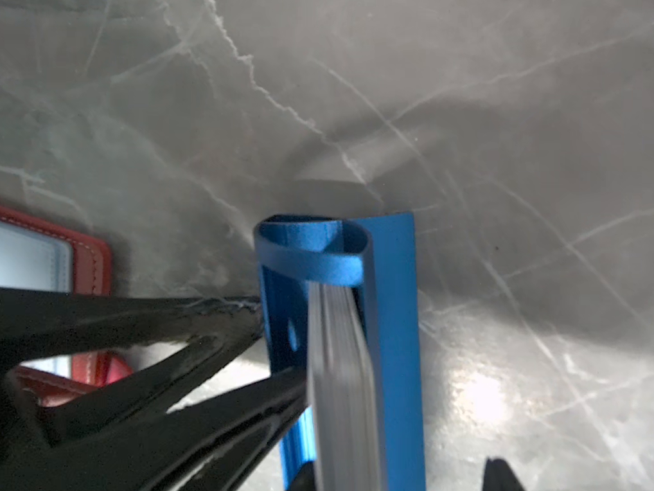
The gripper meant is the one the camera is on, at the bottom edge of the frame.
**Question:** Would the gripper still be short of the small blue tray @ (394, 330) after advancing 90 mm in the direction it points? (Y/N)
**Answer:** N

